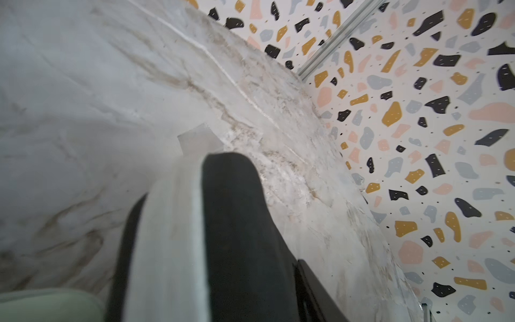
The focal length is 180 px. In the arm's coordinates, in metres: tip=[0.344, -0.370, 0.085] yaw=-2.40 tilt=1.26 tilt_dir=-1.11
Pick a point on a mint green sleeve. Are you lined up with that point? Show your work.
Mint green sleeve: at (47, 303)
Going straight down, the gripper lands at: (194, 286)
Gap right in the picture ≈ -0.074 m
Gap up in the picture ≈ -0.016 m
Picture right, in the arm's axes = (cos(yaw), sin(yaw)) = (cos(-2.40), sin(-2.40)) = (-0.737, -0.675)
Picture up, in the arm's axes = (-sin(yaw), cos(yaw)) = (0.675, -0.737)
Move = gap right × picture right + gap up × picture up = -0.074 × (-0.737, -0.675) + (-0.016) × (0.675, -0.737) = (0.044, 0.062) m
Goal = tip + move = (0.344, -0.370) + (0.044, 0.062) = (0.388, -0.308) m
Length of the move = √(0.044² + 0.062²) = 0.076 m
Lined up (within 0.02 m)? 0.076 ≥ 0.02, so no
